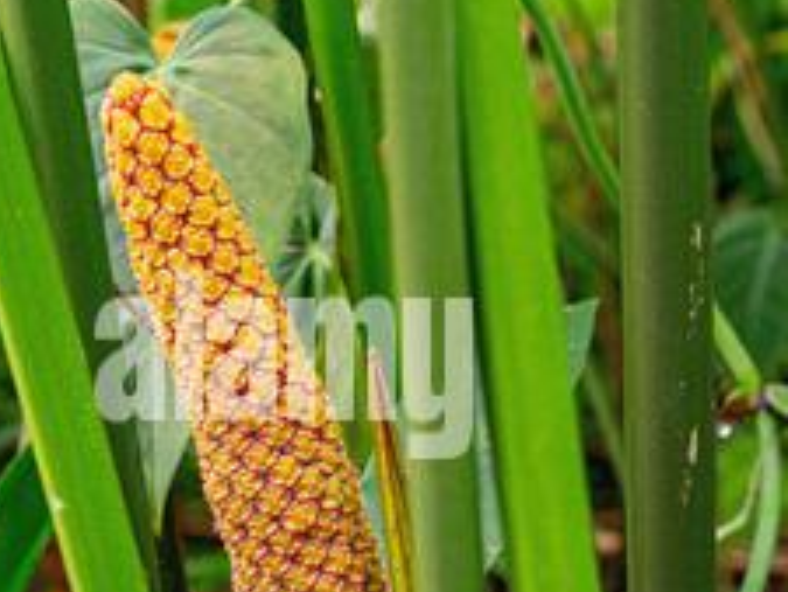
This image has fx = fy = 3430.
From the viewpoint of this photo, the green leaf seen at (232, 134) is 31.2 inches away.
